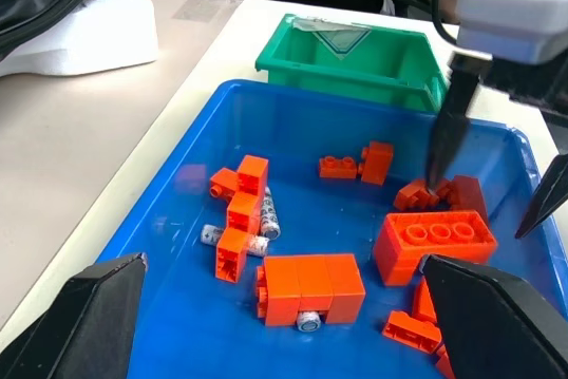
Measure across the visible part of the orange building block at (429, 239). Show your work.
Physical size ≈ 6.8 cm
Opposite edges: (374, 256), (484, 224)
Apparent size = √((484 − 374)² + (256 − 224)²) = 115 px
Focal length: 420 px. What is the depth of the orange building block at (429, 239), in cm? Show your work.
Depth = focal length × physical size ÷ apparent size = 420 × 6.8 ÷ 115 = 24.8 cm
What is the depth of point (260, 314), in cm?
24.2
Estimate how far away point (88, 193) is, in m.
0.33
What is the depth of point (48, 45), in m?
0.41
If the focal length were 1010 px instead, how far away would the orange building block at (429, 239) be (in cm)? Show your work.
Depth = focal length × physical size ÷ apparent size = 1010 × 6.8 ÷ 115 = 59.7 cm
